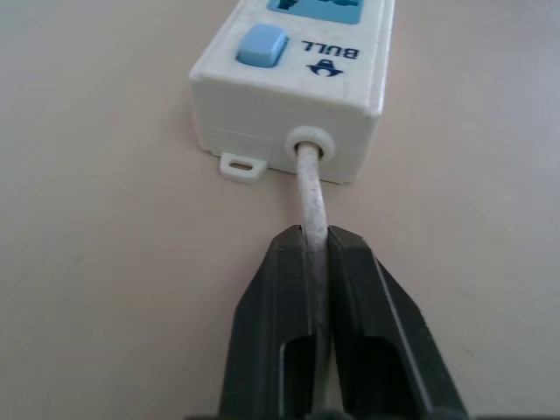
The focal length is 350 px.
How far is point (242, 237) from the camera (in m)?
0.108
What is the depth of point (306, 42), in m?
0.111
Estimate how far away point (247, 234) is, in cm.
10.9
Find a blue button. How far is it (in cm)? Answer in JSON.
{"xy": [262, 45], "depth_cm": 10.2}
